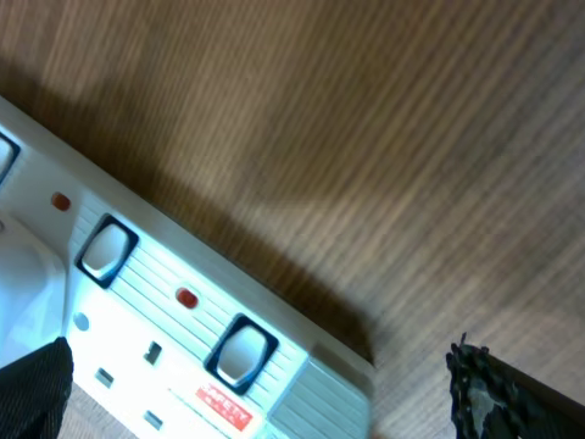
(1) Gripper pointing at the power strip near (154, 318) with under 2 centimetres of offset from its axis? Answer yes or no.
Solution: No.
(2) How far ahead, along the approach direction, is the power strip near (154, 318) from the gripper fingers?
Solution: Roughly 2.8 centimetres.
